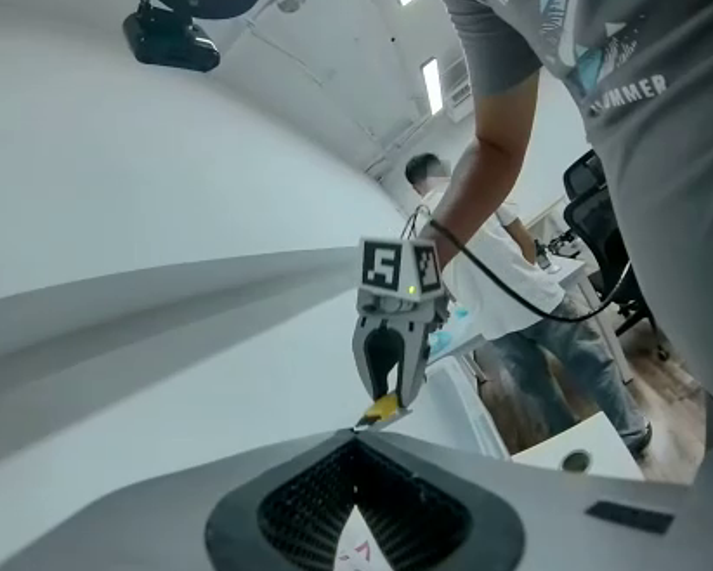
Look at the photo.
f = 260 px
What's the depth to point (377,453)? 83 millimeters
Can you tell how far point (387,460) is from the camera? 78 millimeters
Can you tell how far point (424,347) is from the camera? 289 millimeters
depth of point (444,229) 349 millimeters
